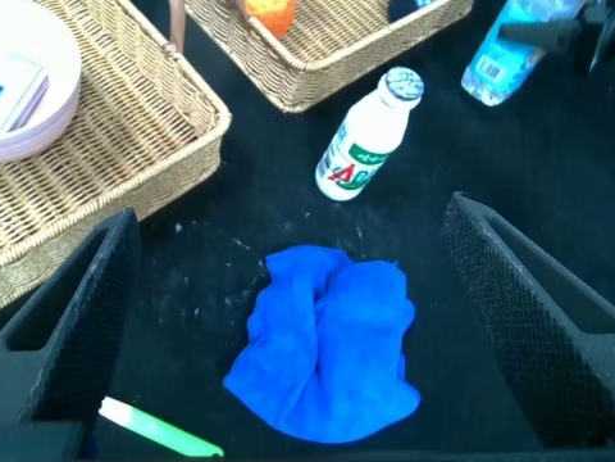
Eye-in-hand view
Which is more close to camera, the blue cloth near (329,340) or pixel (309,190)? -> blue cloth near (329,340)
